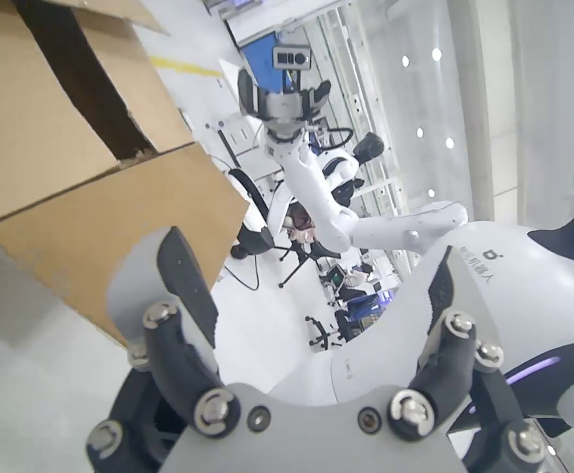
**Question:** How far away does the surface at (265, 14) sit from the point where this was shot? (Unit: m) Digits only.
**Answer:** 4.850

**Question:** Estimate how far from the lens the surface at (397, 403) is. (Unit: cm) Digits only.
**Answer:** 5.7

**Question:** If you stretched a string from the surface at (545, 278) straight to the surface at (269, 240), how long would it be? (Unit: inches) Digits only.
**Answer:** 79.4

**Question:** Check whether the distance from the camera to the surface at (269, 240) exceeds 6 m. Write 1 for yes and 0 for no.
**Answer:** 0

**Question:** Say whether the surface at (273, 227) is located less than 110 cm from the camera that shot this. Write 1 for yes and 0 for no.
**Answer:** 0

